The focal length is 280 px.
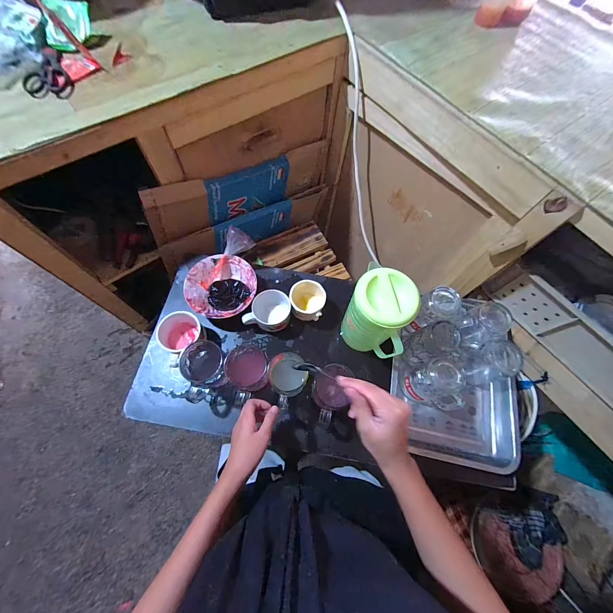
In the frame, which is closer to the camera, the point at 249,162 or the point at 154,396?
the point at 154,396

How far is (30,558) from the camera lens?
41.03 inches

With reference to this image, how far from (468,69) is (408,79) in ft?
0.470

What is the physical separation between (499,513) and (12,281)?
7.405 ft

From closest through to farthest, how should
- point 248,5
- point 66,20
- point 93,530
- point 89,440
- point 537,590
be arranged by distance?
point 66,20 → point 248,5 → point 537,590 → point 93,530 → point 89,440

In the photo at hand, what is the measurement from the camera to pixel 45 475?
44.90 inches

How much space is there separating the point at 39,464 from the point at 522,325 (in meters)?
1.792

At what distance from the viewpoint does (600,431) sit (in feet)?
2.177

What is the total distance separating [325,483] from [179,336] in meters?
0.413

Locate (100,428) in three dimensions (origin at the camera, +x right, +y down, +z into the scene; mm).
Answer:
(-874, 515, 1198)

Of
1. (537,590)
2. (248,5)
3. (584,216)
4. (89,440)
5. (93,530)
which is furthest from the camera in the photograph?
(89,440)

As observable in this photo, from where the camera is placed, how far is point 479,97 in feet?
1.786

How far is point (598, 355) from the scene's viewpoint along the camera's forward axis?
0.621 metres

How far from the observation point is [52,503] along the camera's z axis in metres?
1.115

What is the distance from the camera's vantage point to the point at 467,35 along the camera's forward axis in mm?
649

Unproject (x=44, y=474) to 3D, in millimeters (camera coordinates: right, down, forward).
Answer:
(-1058, 676, 1141)

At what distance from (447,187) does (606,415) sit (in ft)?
2.127

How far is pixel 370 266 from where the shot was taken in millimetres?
515

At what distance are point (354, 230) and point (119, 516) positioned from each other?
4.577 ft

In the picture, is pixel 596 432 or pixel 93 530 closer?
pixel 596 432

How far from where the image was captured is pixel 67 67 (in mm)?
508

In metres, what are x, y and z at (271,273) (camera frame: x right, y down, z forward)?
(-0.088, -0.083, 0.710)
